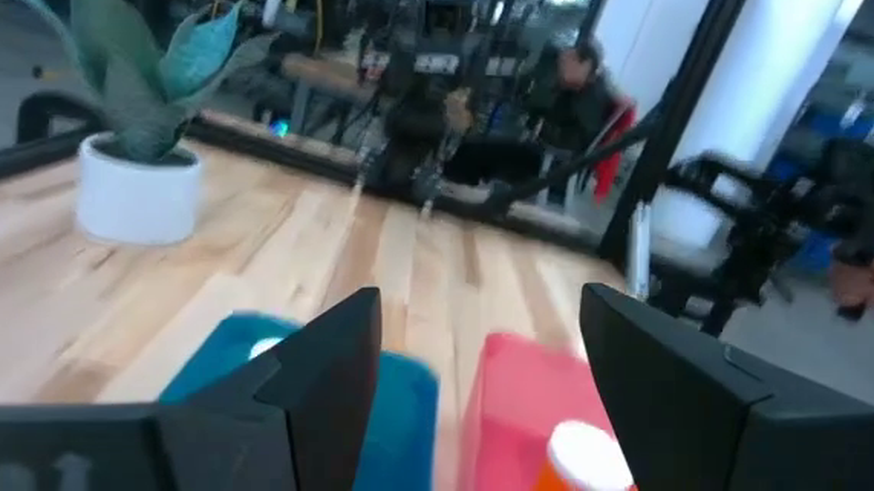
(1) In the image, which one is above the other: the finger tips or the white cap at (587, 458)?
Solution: The finger tips
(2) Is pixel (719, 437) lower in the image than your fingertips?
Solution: Yes
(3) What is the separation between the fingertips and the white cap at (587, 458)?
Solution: Roughly 198 millimetres
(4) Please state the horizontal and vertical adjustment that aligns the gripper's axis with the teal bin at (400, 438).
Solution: Left by 30 millimetres, then down by 160 millimetres
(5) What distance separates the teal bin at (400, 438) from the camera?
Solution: Roughly 285 millimetres
